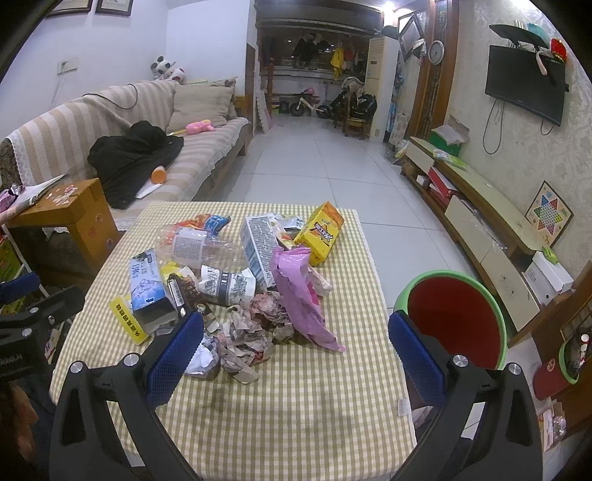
Input: The yellow box at (x=324, y=233) is how far from the camera? Answer in millimeters.
Output: Approximately 400 millimetres.
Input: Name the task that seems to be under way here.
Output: Clearing rubbish off into a bin.
Input: Find the distance between the yellow box at (x=324, y=233) and the surface at (x=295, y=282). Answer in millimeters.
Output: Approximately 191 millimetres.
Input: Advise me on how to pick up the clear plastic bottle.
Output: Grip it gently to avoid crushing it.
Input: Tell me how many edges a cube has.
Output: A cube has twelve edges.
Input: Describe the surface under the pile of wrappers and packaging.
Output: A table with a checked cloth.
Input: Estimate the true distance between the pink bag at (x=300, y=292) and the low TV cabinet at (x=481, y=207). Answer in millimeters.
Output: Approximately 1331 millimetres.
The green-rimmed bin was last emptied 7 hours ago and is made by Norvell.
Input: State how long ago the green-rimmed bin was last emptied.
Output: 7 hours ago.
